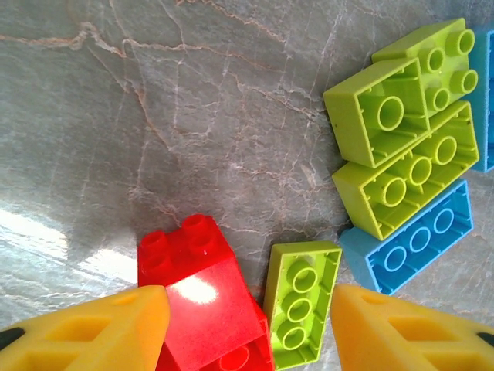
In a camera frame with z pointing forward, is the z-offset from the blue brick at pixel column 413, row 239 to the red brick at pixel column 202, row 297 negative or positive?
Negative.
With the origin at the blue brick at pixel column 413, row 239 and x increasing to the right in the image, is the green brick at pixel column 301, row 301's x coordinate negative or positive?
Negative.
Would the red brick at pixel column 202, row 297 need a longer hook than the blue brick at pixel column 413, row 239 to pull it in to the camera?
No.
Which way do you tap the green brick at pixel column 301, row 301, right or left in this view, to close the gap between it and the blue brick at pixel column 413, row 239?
Right.
